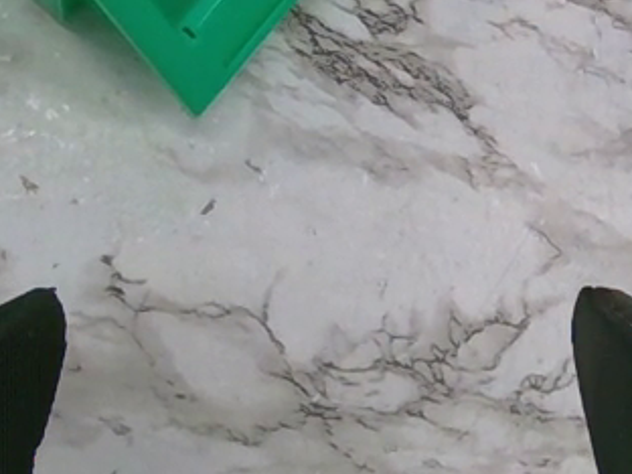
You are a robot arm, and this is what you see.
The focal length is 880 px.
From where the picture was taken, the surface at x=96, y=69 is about 27.8 cm away.
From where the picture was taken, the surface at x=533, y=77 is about 31.4 cm away.
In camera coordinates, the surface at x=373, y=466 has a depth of 30.1 cm.
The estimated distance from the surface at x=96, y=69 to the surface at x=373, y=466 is 16.0 cm.
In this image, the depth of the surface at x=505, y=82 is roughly 31.1 cm.
